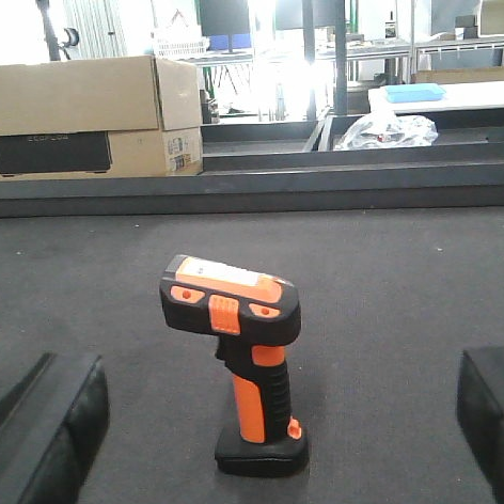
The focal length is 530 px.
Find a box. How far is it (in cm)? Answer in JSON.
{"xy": [100, 117], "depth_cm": 102.0}
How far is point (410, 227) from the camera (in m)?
0.892
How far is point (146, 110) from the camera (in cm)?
100.6
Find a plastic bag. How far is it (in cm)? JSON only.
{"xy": [378, 130], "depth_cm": 166.3}
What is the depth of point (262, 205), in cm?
101.8
